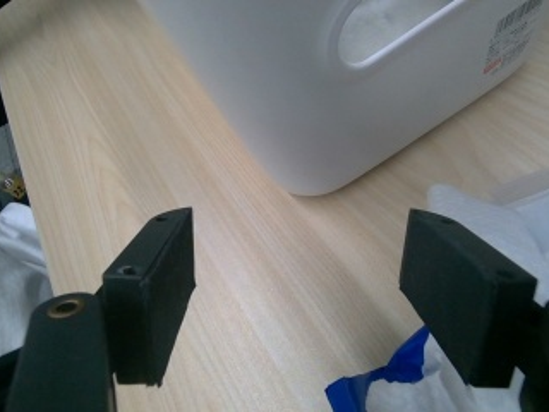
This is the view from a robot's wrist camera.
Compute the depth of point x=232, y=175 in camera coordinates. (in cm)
Maybe 24.5cm.

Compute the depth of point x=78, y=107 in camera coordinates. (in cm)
Maybe 33.5cm.

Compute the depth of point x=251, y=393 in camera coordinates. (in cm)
Maybe 18.1cm.

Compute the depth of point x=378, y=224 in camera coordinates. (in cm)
Maybe 20.0cm.

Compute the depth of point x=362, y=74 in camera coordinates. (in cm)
Maybe 14.0cm.

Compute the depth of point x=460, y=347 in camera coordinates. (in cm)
Maybe 7.6cm.

